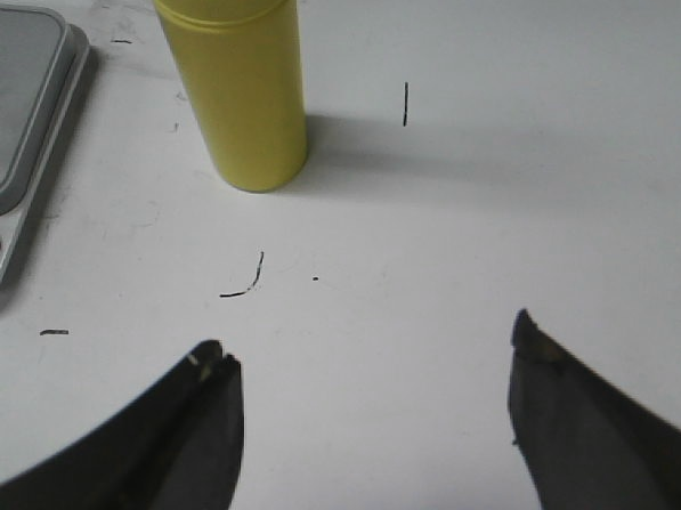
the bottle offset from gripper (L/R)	0.059 m to the left.
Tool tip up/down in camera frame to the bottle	Up.
